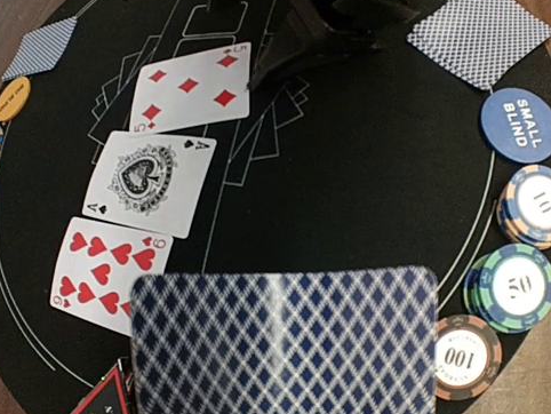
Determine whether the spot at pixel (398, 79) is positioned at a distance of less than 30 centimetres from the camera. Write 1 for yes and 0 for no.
1
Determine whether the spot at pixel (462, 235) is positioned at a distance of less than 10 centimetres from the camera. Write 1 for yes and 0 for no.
0
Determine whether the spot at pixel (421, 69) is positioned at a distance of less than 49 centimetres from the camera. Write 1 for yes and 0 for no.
1
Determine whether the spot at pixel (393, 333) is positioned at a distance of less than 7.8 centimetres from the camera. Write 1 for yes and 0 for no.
1
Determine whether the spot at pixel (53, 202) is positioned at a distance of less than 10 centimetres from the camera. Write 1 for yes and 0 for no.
0
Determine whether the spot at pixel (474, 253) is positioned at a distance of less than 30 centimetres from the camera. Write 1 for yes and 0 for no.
1
